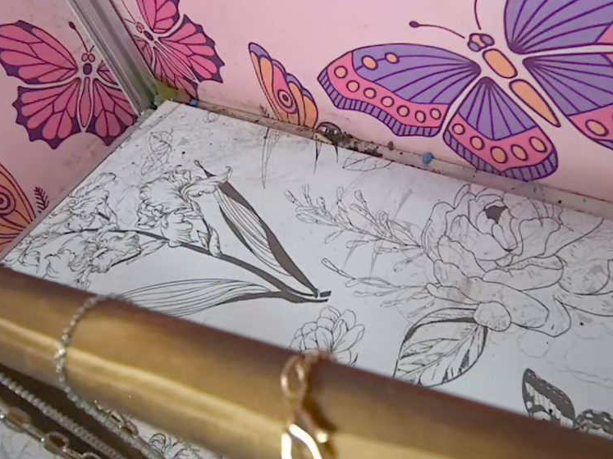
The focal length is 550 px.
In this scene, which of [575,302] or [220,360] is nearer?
[220,360]

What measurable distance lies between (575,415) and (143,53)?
0.584 metres

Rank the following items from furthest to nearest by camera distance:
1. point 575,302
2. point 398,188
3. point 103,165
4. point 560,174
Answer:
point 103,165 → point 398,188 → point 560,174 → point 575,302

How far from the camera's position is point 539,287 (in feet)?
1.159

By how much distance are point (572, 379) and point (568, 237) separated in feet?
0.314

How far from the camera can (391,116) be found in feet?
1.570

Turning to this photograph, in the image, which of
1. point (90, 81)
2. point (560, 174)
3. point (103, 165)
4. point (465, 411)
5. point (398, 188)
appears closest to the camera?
point (465, 411)

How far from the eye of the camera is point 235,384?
3.32 inches

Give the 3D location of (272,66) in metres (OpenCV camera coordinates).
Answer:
(-0.033, -0.150, 0.534)

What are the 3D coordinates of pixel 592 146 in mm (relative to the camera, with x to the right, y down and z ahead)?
(197, -54, 372)

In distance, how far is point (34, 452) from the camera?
0.406m

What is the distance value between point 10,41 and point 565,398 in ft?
1.971

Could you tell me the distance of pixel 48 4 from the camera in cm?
60.6

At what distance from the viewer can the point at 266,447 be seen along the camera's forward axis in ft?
0.259

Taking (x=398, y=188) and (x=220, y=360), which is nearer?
(x=220, y=360)

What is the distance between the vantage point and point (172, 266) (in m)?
0.477

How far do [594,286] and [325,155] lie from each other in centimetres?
24.7

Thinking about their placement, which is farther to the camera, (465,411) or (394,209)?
(394,209)

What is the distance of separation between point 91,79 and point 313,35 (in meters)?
0.331

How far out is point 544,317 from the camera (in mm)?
340

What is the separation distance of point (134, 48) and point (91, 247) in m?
0.259

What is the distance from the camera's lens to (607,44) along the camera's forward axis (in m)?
0.317

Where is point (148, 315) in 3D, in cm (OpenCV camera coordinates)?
(-2.8, 1.4, 10.1)
